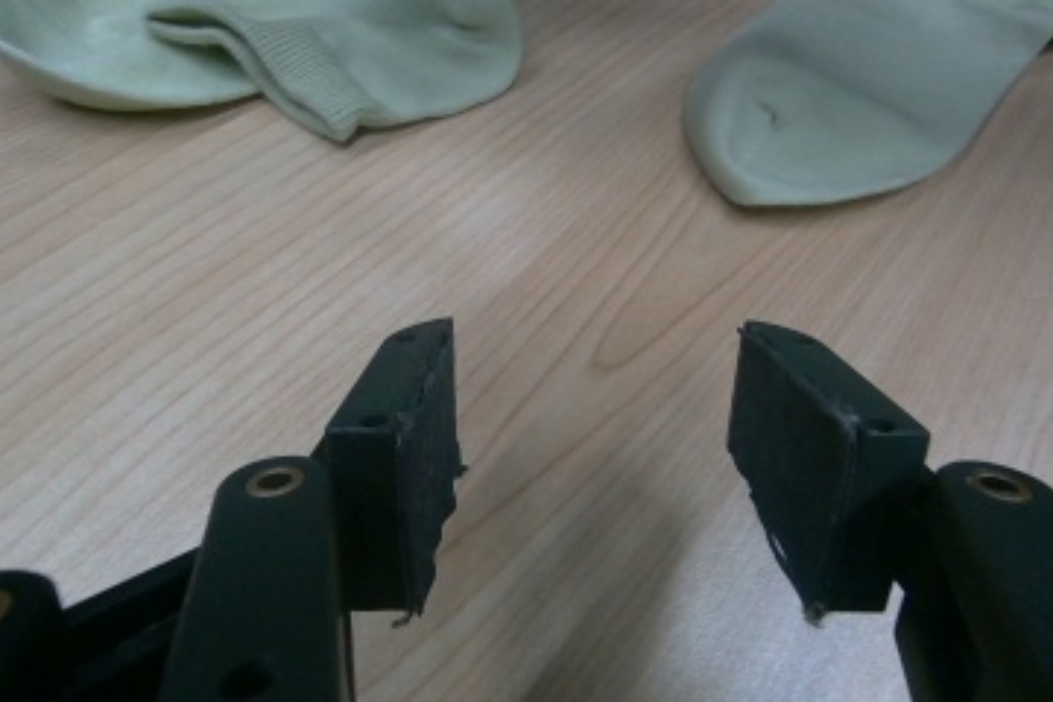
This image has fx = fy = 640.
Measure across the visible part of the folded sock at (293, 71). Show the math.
True size ≈ 12.1 cm
Endpoints: (21, 71), (516, 71)
Apparent size = 516 - 21 = 495 px
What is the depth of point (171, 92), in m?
0.163
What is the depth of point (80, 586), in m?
0.103
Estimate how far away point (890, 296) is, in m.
0.149
